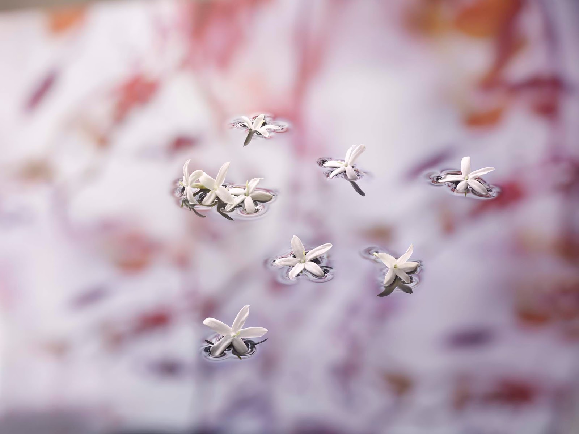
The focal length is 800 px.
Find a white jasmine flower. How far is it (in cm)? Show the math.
Location: (233, 332)
Edges: (211, 347), (266, 328)
Apparent span = sqrt((266 - 211)^2 + (347 - 328)^2) = 58 px
True span ≈ 2.2 cm
Distance from the camera = focal length * true span / apparent span = 800 * 2.2 / 58 = 30.3 cm
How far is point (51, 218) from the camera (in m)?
0.361
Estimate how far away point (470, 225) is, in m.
0.329
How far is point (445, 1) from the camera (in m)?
0.385
